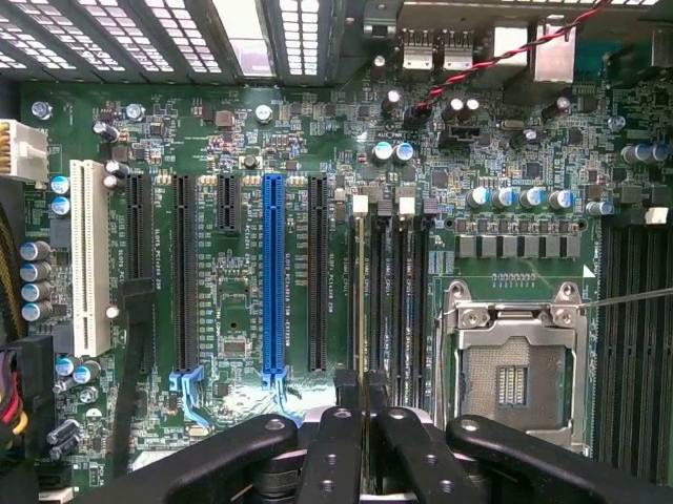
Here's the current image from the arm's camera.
Question: Which sits closer to the camera, point (452, 445) or point (87, 108), in this frame? Reply in plain English.
Answer: Checking point (452, 445) against point (87, 108), the one with less depth is point (452, 445).

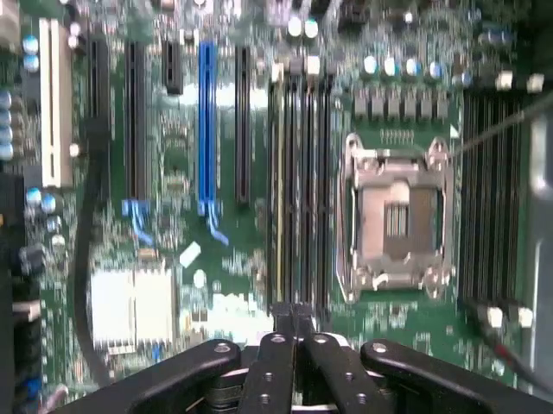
Question: Which sits closer to the camera, point (249, 212) or point (185, 382), in this frame? Reply in plain English.
Answer: Checking point (249, 212) against point (185, 382), the one with less depth is point (185, 382).

